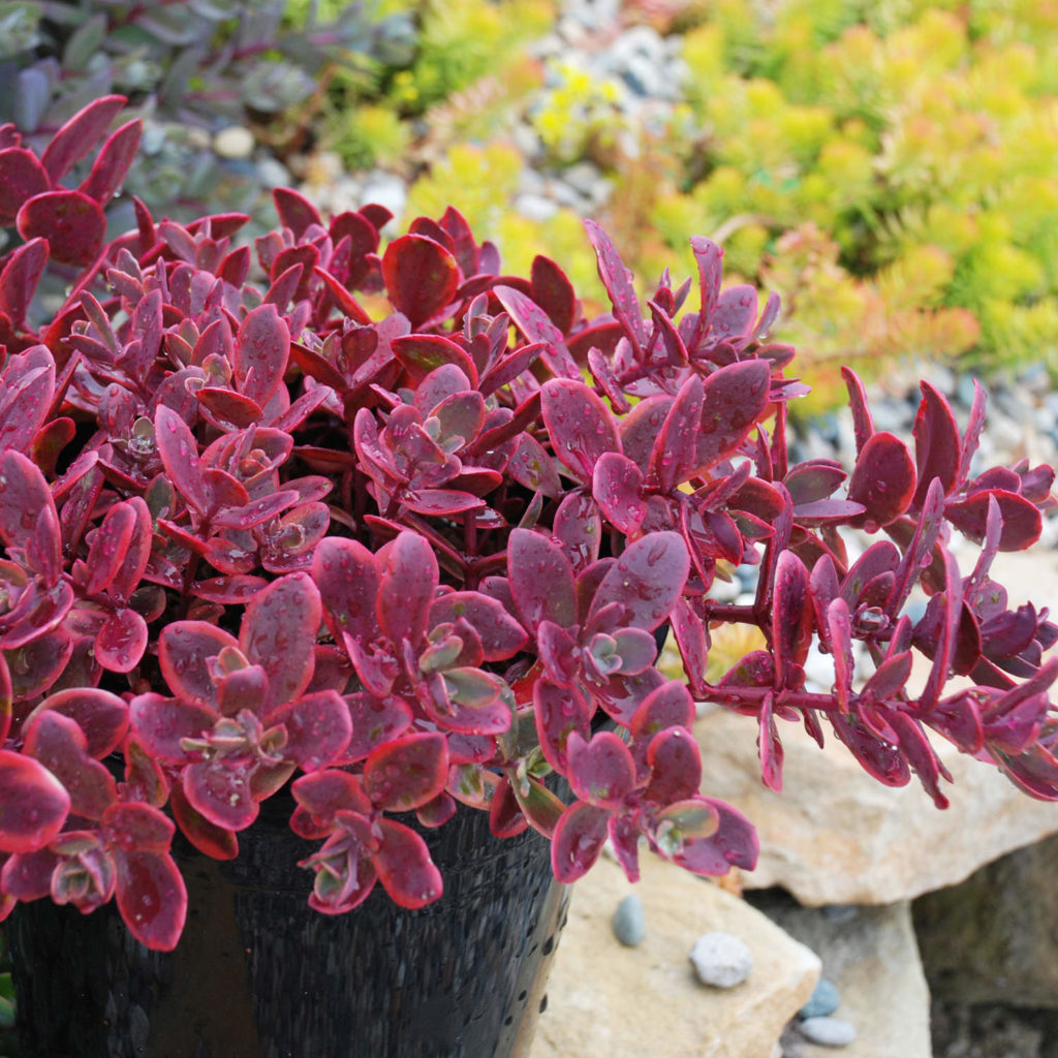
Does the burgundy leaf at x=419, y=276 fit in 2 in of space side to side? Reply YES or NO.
YES

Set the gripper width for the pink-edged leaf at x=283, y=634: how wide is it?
0.6 in

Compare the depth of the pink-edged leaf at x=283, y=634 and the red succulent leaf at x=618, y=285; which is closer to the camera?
the pink-edged leaf

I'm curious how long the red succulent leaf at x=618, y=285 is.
1.3 in

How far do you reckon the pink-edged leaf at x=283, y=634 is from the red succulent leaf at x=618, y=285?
4.8 in

